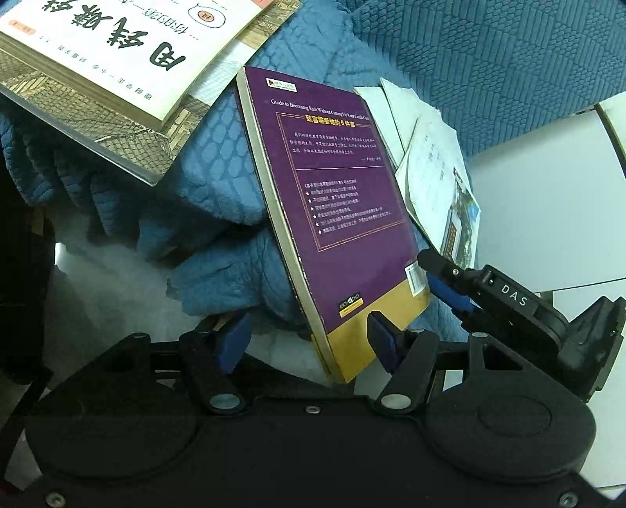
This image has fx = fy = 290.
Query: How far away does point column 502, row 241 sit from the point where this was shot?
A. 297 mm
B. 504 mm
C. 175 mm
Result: B
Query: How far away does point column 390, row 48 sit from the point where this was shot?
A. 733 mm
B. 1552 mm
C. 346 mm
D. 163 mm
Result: C
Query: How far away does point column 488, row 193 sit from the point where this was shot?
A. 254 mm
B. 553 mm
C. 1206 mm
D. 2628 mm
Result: B
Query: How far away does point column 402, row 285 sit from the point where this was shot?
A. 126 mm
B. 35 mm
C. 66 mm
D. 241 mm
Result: D
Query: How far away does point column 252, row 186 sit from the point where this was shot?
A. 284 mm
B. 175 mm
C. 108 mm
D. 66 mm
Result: B
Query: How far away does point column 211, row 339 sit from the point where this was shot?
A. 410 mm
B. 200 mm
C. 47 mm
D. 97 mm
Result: D
